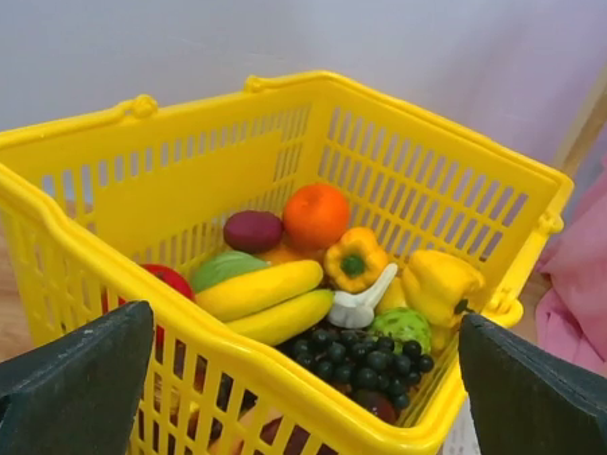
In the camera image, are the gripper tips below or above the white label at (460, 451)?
Above

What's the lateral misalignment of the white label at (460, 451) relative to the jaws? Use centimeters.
Right 14.2 cm

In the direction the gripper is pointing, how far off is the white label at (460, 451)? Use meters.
0.093 m

